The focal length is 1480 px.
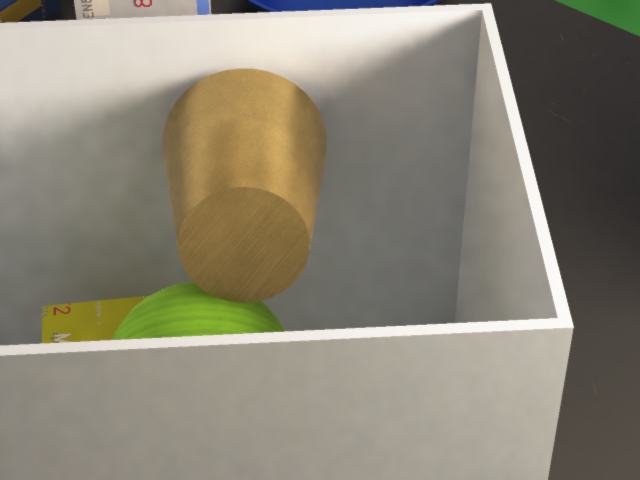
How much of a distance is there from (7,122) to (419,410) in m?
0.26

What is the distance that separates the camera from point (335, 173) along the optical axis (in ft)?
2.39

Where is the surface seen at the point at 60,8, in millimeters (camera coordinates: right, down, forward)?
(-184, -164, 1048)

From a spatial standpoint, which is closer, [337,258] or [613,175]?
[337,258]

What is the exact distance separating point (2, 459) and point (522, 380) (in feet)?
0.65

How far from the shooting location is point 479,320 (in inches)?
28.26

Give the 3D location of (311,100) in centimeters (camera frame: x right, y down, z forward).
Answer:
(-0.4, -6.5, 68.6)

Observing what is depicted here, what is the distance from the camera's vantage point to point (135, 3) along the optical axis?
2.452 ft

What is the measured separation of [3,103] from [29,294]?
5.00 inches

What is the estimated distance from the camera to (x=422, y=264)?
2.545ft

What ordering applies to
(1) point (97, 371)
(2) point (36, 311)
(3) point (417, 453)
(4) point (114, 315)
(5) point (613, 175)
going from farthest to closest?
(5) point (613, 175)
(2) point (36, 311)
(4) point (114, 315)
(3) point (417, 453)
(1) point (97, 371)

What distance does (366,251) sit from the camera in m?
0.77

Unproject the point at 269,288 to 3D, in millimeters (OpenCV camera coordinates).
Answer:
(-21, 20, 619)

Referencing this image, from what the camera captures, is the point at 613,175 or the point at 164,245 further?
the point at 613,175

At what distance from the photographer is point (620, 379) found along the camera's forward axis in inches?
31.37

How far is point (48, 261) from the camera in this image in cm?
75.7

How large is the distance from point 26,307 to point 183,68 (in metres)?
0.18

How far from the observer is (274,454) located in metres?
0.56

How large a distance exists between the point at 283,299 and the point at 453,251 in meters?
0.09

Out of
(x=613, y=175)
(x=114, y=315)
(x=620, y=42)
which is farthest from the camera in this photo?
(x=620, y=42)

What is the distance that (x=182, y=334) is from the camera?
23.94 inches

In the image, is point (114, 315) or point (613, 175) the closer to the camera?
point (114, 315)

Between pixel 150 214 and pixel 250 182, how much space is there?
0.15 m
